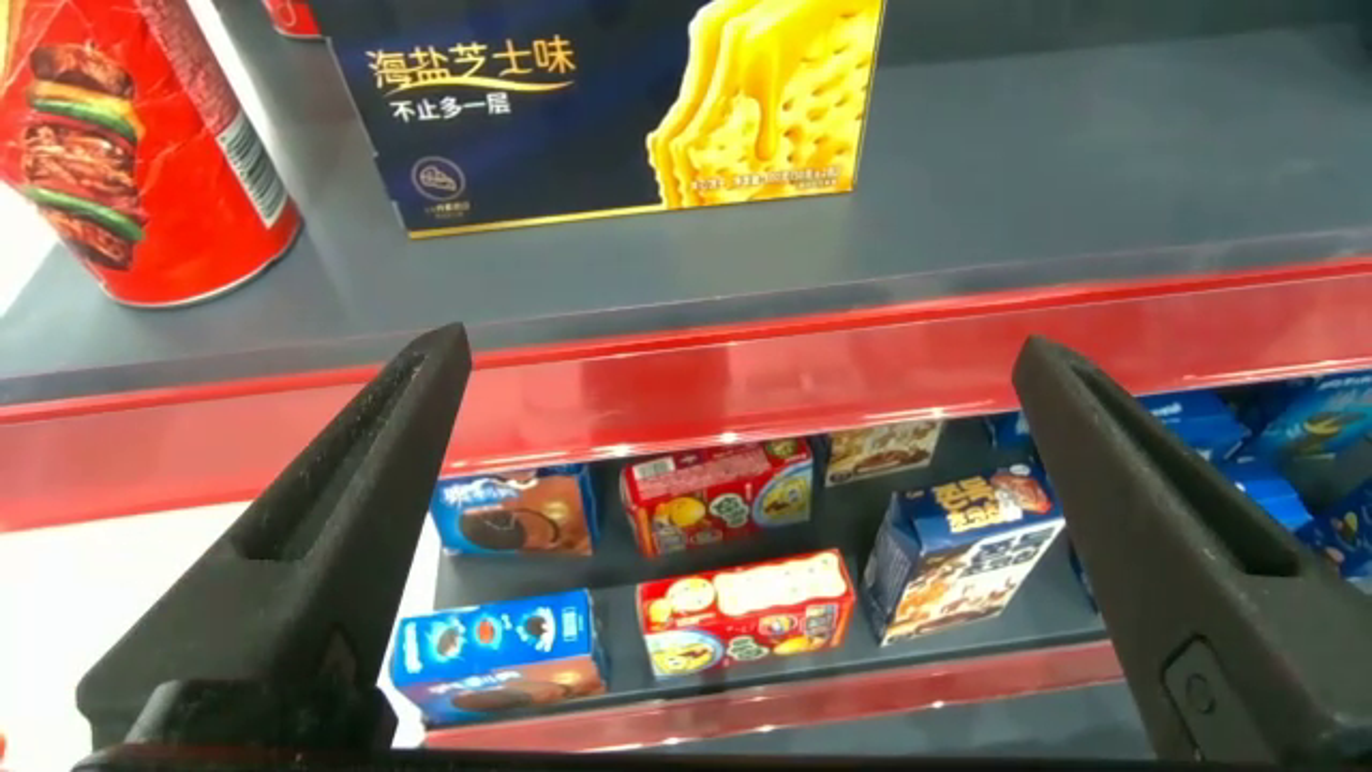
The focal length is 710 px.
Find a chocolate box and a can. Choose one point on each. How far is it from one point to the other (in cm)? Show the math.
Chocolate box: at (740, 614), depth ≈ 45.8 cm
Can: at (136, 157), depth ≈ 18.4 cm
Gap in the image plane ≈ 27.5 cm
Depth gap = 45.8 - 18.4 = 27.4 cm
Total distance = sqrt(gap in the image plane^2 + depth gap^2) = sqrt(27.5^2 + 27.4^2) = 38.8 cm
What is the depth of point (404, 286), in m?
0.217
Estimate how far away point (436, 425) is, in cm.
10.9
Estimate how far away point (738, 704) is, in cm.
51.2
